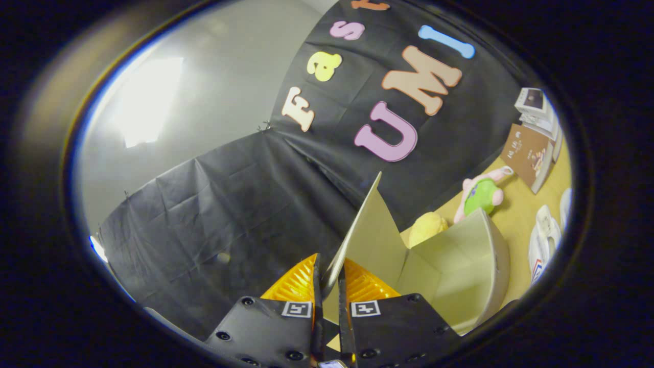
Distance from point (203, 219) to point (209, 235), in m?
0.11 m
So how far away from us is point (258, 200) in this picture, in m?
0.89 m
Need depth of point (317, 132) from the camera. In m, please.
1.10 m
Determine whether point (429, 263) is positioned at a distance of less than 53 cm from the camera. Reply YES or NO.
YES
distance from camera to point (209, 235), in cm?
64 cm
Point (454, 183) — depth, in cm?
70 cm
